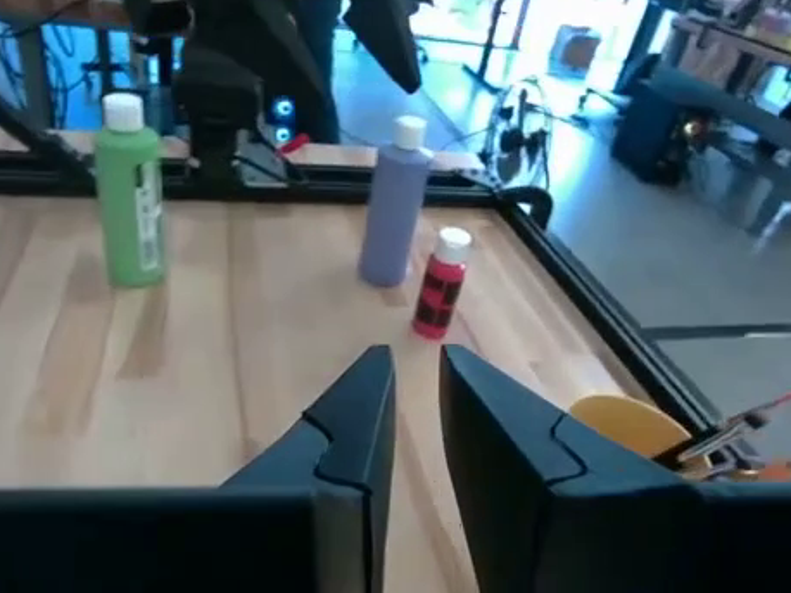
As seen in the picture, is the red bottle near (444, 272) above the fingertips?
Yes.
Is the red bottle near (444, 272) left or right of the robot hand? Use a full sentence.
Aligning the TCP with the red bottle near (444, 272) requires a shift to the right.
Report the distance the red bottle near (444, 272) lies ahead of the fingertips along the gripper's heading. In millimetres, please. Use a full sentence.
To be level with the red bottle near (444, 272), the gripper must still advance 352 mm.
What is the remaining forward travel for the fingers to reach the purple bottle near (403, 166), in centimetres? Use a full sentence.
The forward distance from the fingertips along the approach axis to the purple bottle near (403, 166) is 40.7 cm.
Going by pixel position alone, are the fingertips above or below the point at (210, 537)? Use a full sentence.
In the picture, the fingertips are above the point at (210, 537).
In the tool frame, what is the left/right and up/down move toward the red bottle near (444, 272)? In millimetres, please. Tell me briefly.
Shift 47 mm to the right and 109 mm down.
